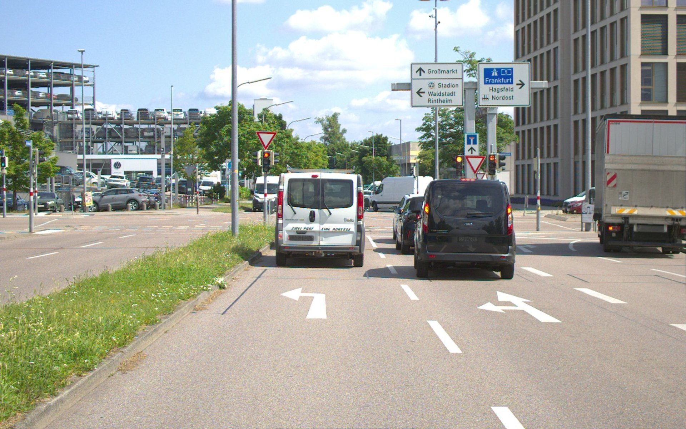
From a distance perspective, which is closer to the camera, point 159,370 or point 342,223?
point 159,370

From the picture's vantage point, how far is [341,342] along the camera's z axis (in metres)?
12.7

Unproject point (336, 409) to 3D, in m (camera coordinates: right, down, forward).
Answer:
(-0.03, 1.40, 8.70)

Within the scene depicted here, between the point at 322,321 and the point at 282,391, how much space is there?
539cm

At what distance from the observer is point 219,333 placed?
1326 centimetres

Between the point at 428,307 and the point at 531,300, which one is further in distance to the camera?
the point at 531,300

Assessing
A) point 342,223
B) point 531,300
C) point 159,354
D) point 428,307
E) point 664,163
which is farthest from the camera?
point 664,163

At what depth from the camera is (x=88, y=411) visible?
8453 mm

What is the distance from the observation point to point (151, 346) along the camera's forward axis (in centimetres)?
1140

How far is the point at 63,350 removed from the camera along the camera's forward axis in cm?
914

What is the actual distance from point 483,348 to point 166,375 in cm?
353

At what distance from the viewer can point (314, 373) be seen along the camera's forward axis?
34.0 ft

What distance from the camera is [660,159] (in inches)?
1267

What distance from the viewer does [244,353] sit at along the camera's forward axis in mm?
11617

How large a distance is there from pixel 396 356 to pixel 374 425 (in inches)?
137

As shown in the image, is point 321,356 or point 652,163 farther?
point 652,163

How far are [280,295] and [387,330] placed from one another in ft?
15.2

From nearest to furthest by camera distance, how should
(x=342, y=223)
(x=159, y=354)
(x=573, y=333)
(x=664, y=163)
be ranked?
1. (x=159, y=354)
2. (x=573, y=333)
3. (x=342, y=223)
4. (x=664, y=163)

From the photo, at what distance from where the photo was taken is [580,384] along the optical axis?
10026 millimetres

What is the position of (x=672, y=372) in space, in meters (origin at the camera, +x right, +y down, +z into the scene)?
(2.93, 1.42, 10.81)

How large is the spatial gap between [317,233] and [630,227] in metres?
13.3

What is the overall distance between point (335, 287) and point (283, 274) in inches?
134

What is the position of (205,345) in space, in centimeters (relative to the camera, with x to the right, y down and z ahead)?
(-134, 134, 1221)
